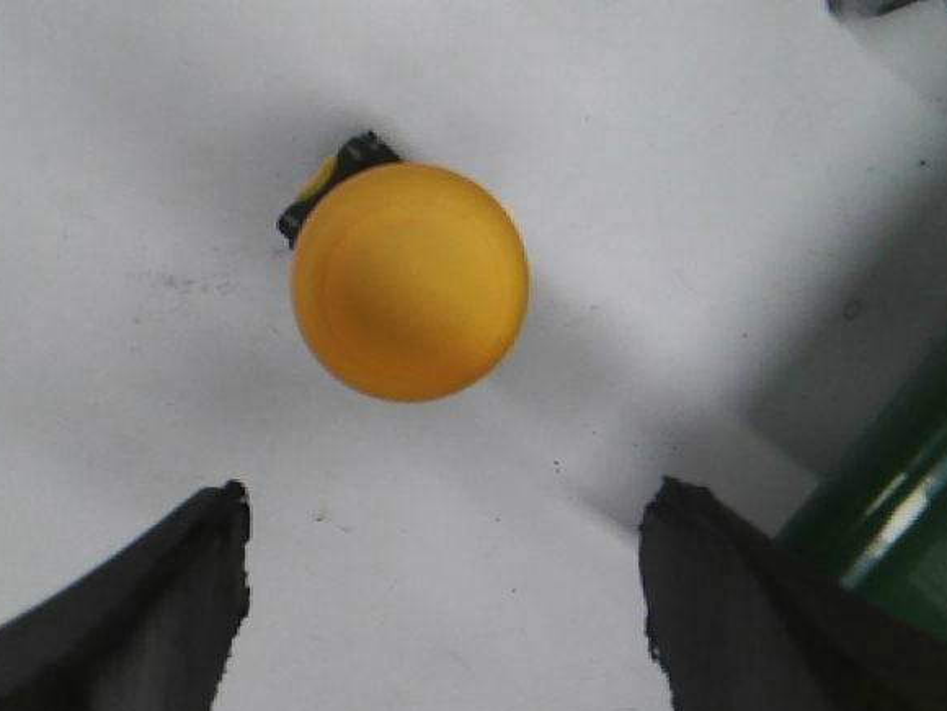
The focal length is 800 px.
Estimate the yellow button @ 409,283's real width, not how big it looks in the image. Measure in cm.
3.8 centimeters
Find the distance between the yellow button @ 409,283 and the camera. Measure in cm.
12.4 centimeters
